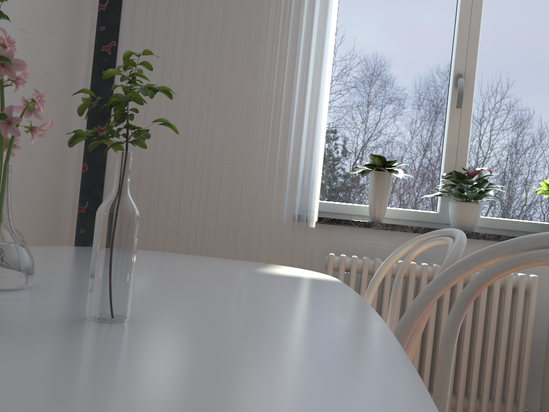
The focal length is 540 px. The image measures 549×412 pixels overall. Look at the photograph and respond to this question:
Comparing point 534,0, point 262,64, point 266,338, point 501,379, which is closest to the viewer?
point 266,338

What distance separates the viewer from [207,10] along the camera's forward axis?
2561 millimetres

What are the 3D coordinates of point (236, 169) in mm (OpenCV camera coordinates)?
(-173, -167, 2490)

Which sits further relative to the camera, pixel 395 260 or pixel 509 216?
pixel 509 216

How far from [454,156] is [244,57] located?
113 centimetres

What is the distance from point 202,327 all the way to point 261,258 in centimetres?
187

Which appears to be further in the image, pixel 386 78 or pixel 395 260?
pixel 386 78

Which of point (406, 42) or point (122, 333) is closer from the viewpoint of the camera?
point (122, 333)

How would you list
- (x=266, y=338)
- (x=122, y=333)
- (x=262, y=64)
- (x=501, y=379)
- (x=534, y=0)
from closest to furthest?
(x=122, y=333) < (x=266, y=338) < (x=501, y=379) < (x=262, y=64) < (x=534, y=0)

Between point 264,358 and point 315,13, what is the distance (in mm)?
2265

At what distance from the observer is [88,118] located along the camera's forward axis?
270 cm

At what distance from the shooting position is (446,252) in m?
2.44

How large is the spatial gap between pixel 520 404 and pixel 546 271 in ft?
1.97

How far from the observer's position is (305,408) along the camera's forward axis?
37 centimetres

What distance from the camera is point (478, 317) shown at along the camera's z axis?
220 cm

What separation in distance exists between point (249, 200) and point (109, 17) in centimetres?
116

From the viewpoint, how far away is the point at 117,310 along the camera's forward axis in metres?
0.57

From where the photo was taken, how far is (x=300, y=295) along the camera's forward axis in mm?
943

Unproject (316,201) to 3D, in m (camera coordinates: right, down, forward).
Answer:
(0.19, -0.02, 2.44)

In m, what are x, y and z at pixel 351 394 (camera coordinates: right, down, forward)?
(0.06, 0.14, 0.41)

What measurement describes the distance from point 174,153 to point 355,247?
953mm

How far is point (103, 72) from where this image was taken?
8.80 feet

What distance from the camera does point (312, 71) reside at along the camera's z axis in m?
2.46
